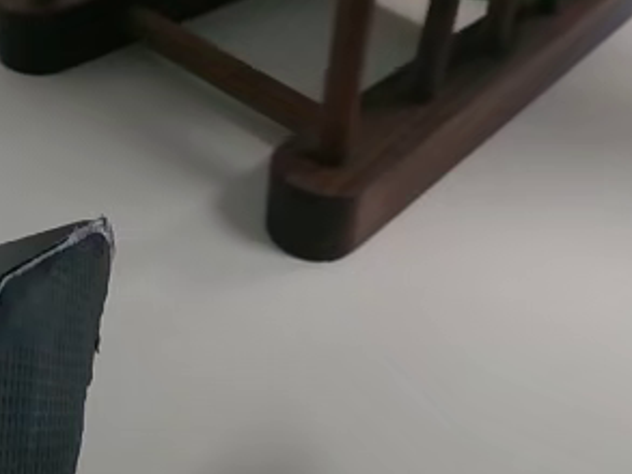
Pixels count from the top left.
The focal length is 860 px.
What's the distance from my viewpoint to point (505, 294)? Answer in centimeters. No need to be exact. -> 19
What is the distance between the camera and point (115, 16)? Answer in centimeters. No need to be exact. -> 24
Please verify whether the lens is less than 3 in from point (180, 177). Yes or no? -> no
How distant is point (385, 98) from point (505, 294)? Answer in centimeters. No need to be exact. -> 6
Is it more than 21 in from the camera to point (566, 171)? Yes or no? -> no
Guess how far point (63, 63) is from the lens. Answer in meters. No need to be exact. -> 0.23
